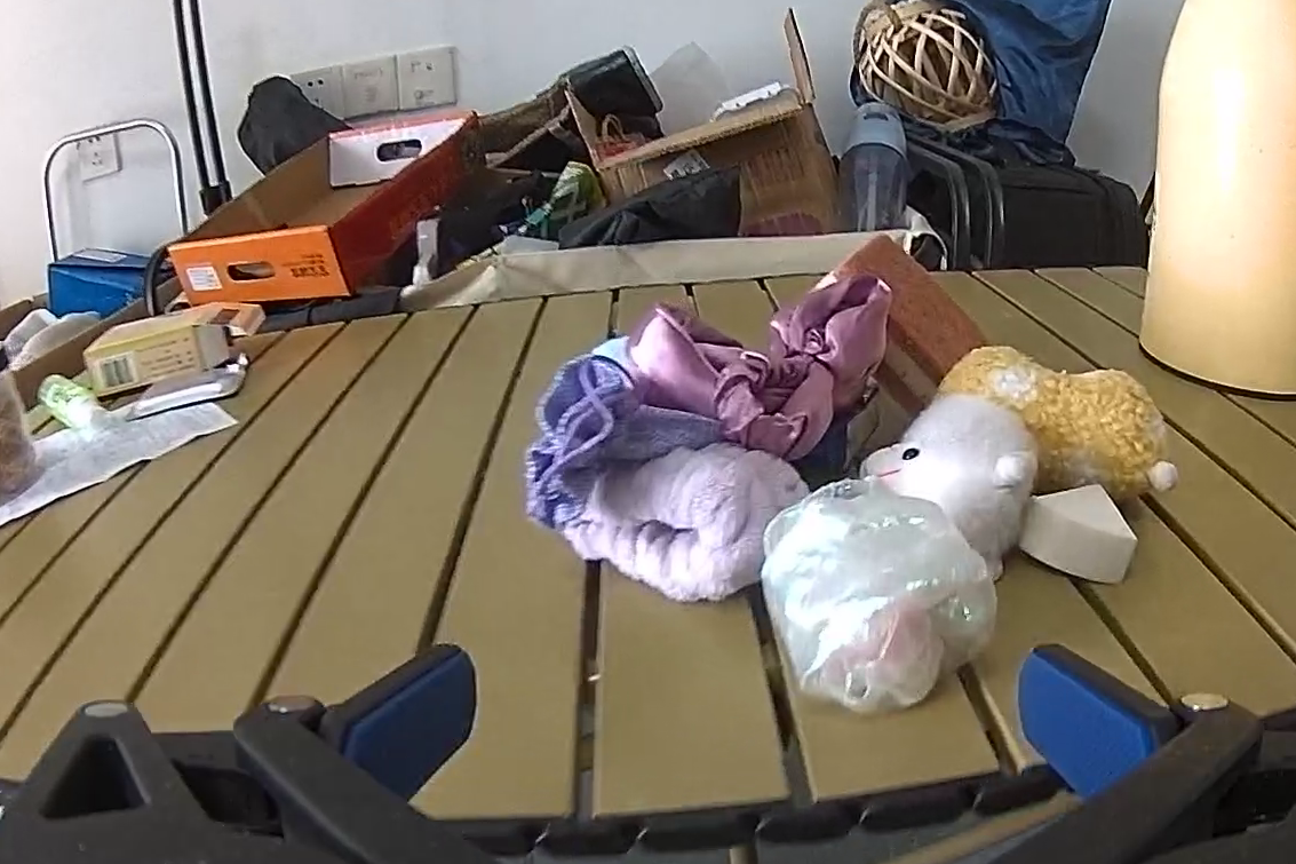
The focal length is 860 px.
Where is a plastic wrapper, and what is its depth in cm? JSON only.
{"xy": [879, 594], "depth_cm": 22.8}
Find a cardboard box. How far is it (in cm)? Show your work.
Pixel: (777, 144)
Opposite edges: (609, 201), (815, 118)
Apparent size = sqrt((815 - 609)**2 + (201 - 118)**2) = 222 px
Real size ~ 23.3 cm
Distance from the camera = focal length * real size / apparent size = 860 * 23.3 / 222 = 90.3 cm
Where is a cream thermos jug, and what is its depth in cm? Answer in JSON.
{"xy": [1266, 128], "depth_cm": 38.9}
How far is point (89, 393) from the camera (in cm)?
51.5
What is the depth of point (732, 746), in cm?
23.7
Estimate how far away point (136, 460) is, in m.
0.44
